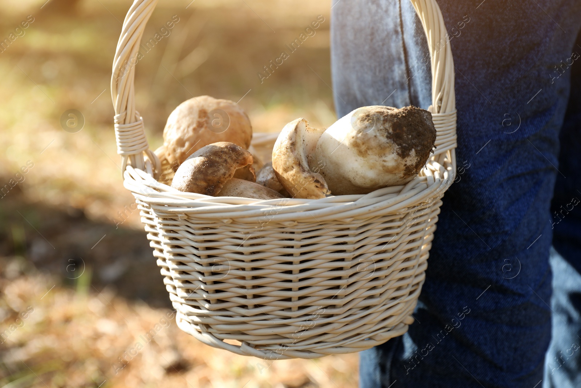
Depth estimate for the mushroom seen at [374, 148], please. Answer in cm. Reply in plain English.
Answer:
The estimated depth of the mushroom seen at [374, 148] from the camera is 45 cm.
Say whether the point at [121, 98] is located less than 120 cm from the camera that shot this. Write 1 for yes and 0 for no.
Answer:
1
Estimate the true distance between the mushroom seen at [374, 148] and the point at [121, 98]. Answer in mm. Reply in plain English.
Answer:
As the crow flies, the mushroom seen at [374, 148] to the point at [121, 98] is 232 mm.
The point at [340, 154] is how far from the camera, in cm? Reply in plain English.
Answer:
The camera is separated from the point at [340, 154] by 47 cm.
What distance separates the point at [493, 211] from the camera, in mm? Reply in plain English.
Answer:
From where the picture was taken, the point at [493, 211] is about 564 mm away.
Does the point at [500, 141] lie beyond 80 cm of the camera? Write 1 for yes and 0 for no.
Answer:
0
